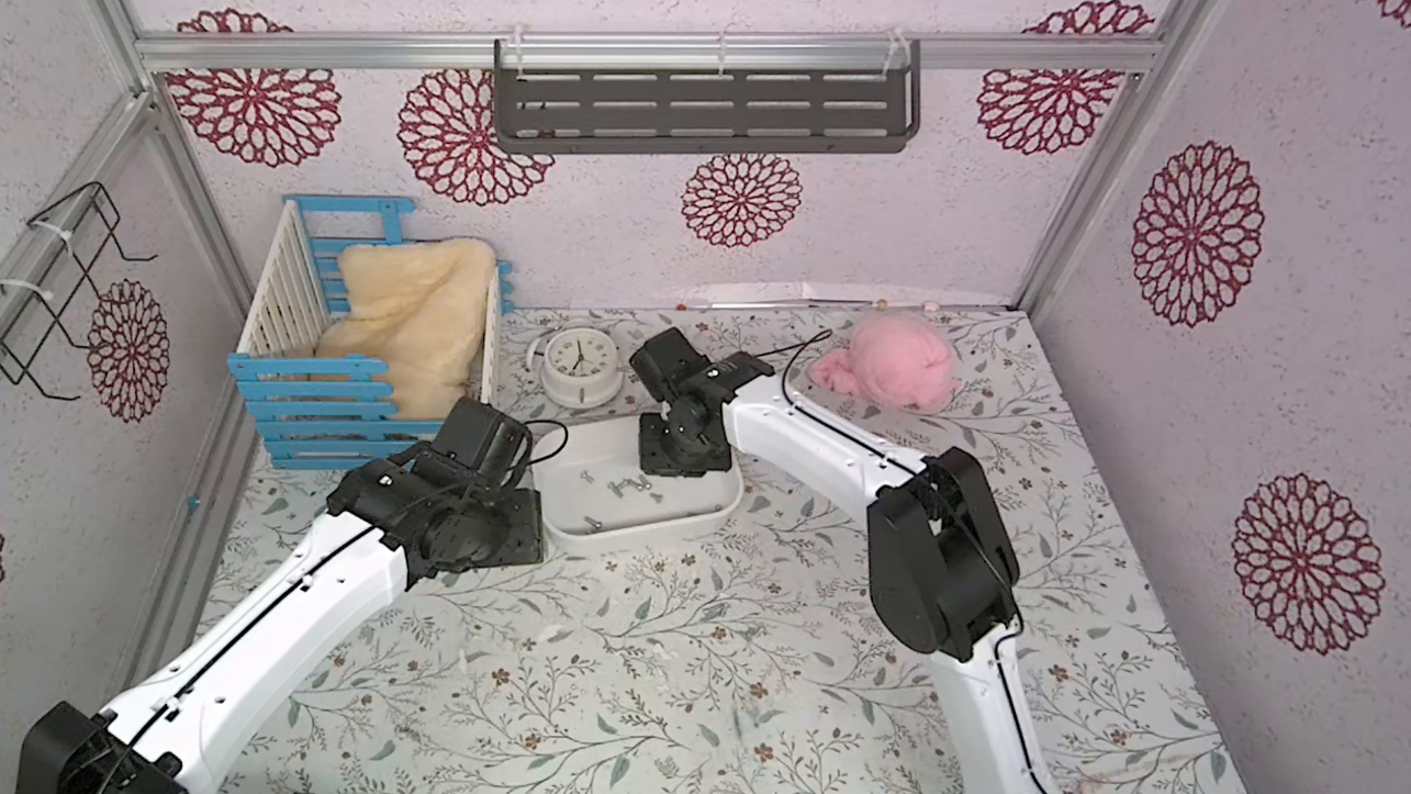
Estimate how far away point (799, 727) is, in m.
0.857
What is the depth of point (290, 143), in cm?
105.8
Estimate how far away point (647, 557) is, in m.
0.981
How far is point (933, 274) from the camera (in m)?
1.254
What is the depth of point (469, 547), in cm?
64.8
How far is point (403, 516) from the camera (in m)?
0.544
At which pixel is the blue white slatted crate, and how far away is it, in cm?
(316, 414), 112.2 cm
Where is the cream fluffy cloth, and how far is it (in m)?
(421, 308), 1.111 m
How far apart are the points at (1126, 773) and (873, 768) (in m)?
0.257
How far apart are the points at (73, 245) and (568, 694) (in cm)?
67.9
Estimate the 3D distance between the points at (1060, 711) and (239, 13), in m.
1.184
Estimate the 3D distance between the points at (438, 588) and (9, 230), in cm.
56.3
